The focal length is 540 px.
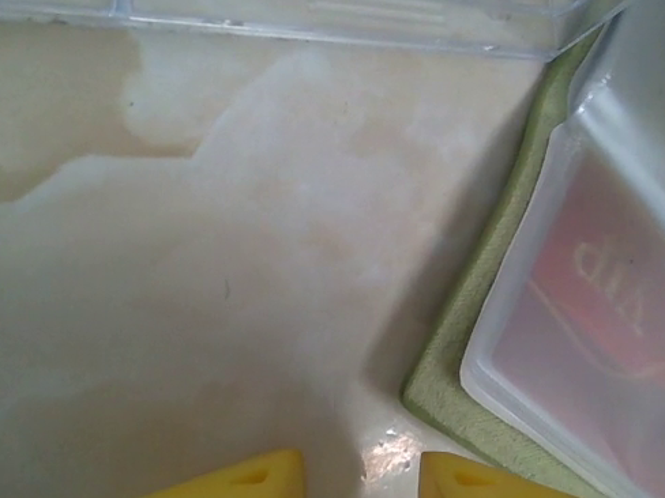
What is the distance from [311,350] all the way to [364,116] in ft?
0.15

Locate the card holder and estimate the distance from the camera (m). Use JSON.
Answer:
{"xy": [469, 359], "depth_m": 0.099}

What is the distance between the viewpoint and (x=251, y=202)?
0.09 metres

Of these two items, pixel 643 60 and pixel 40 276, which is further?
pixel 643 60

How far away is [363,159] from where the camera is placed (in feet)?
0.34

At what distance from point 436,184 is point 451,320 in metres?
0.03

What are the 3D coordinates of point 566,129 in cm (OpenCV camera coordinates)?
(5.1, -2.6, 11.6)

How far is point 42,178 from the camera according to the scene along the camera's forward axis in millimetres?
80

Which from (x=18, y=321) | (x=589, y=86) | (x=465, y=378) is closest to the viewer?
(x=18, y=321)

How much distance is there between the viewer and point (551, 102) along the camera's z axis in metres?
0.12

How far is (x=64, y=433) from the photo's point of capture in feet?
0.26

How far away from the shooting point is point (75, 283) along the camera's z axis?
0.266ft

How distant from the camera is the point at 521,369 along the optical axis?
0.342 ft

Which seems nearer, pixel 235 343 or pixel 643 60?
pixel 235 343

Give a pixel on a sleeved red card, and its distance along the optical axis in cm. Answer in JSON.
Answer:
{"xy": [619, 346], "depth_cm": 11.7}

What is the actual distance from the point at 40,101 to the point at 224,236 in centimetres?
3.3

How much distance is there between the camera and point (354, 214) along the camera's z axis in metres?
0.10

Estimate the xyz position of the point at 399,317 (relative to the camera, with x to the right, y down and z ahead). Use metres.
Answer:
(0.013, 0.014, 0.105)
